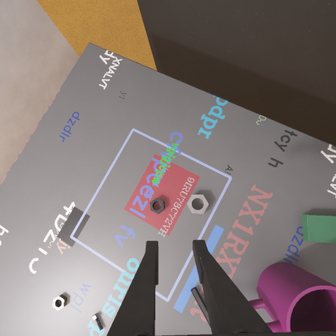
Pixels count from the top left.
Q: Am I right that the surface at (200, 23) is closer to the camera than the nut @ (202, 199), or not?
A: Nope.
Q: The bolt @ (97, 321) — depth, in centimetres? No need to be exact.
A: 32 centimetres.
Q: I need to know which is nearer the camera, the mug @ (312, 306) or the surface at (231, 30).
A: The mug @ (312, 306).
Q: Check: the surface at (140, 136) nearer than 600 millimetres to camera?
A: Yep.
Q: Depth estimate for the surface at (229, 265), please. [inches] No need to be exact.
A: 12 inches.
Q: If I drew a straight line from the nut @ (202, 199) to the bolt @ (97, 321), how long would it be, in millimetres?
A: 215 millimetres.
